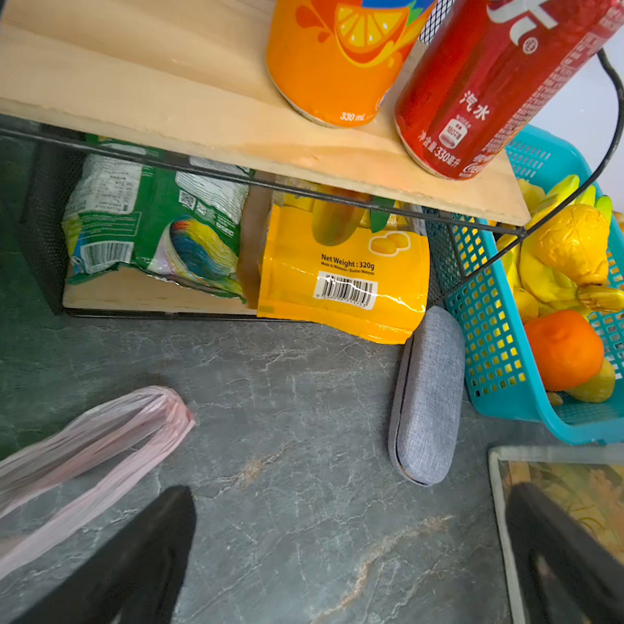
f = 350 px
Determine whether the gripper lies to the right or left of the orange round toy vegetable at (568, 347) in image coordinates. Left
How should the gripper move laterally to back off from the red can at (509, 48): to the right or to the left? Left
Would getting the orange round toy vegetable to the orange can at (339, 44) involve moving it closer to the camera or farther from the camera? Closer
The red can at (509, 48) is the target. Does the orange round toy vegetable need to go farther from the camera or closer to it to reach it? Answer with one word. Closer
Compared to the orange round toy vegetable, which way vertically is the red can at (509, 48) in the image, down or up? Up
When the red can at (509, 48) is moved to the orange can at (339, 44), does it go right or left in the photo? Left
